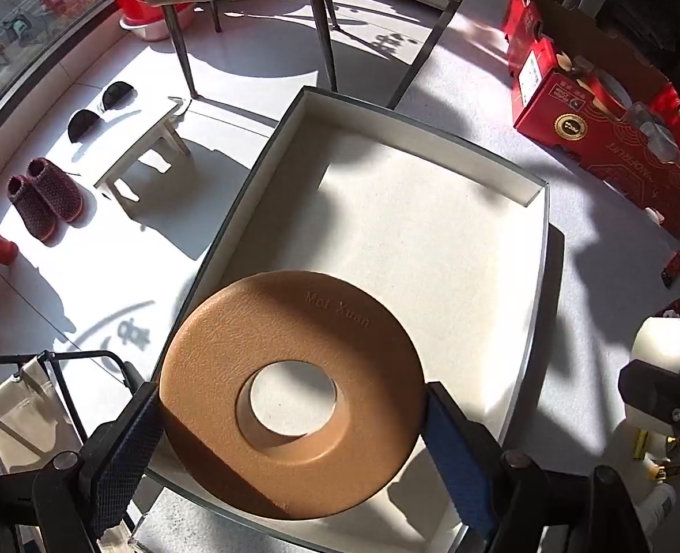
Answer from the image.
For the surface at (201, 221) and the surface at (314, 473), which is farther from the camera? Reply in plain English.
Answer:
For the surface at (201, 221) versus the surface at (314, 473), the deeper object is the surface at (201, 221).
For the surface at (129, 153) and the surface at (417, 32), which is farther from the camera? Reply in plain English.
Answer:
For the surface at (129, 153) versus the surface at (417, 32), the deeper object is the surface at (417, 32).
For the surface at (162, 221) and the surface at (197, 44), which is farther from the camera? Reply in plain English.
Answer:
For the surface at (162, 221) versus the surface at (197, 44), the deeper object is the surface at (197, 44).
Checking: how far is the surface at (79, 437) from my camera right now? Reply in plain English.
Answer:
The surface at (79, 437) lies at roughly 41.3 cm from the camera.
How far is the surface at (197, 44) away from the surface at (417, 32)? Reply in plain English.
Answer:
Going straight from the surface at (197, 44) to the surface at (417, 32) covers 82.3 cm.
